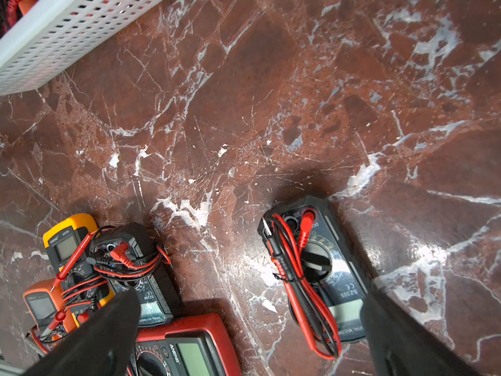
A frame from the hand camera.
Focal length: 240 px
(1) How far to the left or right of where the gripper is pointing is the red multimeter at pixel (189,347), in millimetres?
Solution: About 67 millimetres to the left, I think.
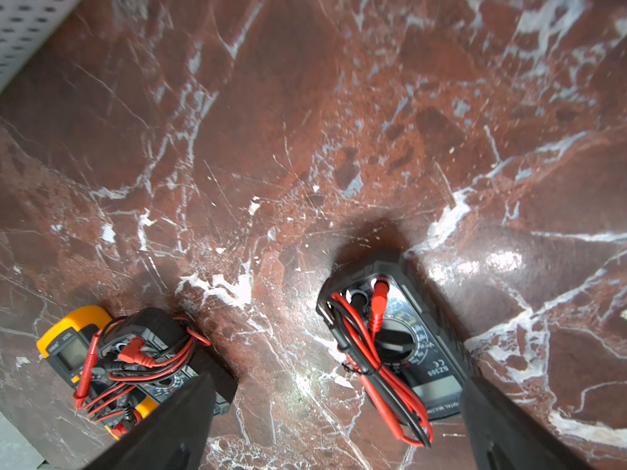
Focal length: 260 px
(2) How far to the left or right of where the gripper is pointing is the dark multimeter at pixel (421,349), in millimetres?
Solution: About 53 millimetres to the right, I think.
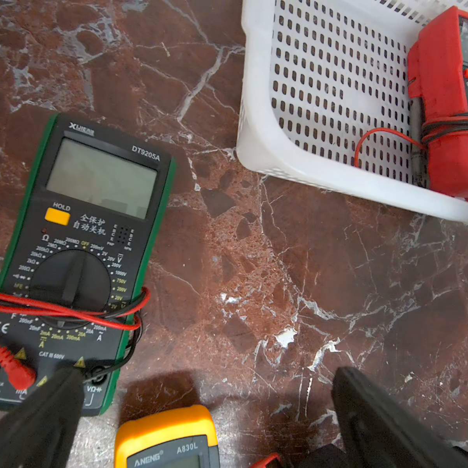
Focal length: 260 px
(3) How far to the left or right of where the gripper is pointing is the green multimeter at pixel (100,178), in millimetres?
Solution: About 70 millimetres to the left, I think.
